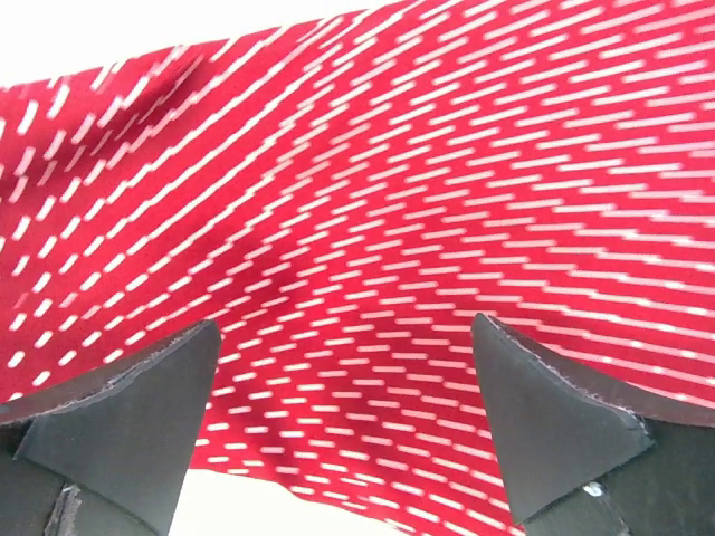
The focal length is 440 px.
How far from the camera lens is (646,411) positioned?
0.068 m

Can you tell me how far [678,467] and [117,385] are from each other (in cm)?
9.5

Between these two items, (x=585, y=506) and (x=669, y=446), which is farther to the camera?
(x=585, y=506)

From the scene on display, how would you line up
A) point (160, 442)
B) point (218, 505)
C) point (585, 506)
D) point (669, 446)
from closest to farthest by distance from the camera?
point (669, 446)
point (585, 506)
point (160, 442)
point (218, 505)

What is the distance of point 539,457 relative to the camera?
0.309ft

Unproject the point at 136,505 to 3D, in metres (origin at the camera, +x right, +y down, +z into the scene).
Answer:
(-0.048, 0.050, 0.094)

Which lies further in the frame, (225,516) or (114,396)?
(225,516)

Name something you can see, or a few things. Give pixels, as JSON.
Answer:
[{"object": "blurred dotted cloth", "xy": [369, 223]}]

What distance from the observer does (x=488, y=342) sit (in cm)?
12.9

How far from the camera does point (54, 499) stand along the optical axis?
2.72 inches

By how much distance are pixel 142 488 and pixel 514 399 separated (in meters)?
0.088

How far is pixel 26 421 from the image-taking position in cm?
6.7

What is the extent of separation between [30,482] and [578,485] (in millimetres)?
88

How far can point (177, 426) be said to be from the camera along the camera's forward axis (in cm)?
11.5

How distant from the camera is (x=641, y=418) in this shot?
0.064 m

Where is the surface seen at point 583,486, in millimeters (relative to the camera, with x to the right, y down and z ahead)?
(39, 37, 75)

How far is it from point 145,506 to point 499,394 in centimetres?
9.1

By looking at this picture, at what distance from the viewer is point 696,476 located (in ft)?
0.174
